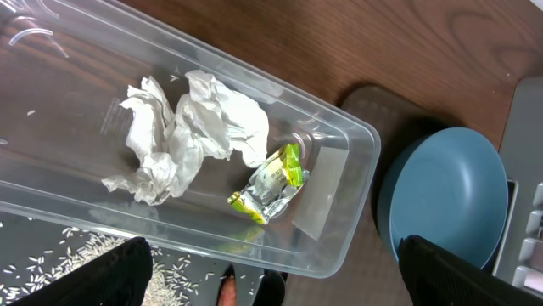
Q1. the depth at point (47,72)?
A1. approx. 22.9 centimetres

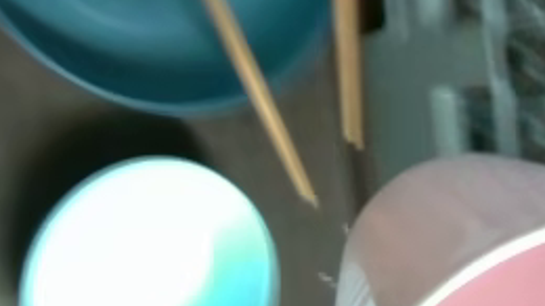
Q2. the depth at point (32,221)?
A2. approx. 32.6 centimetres

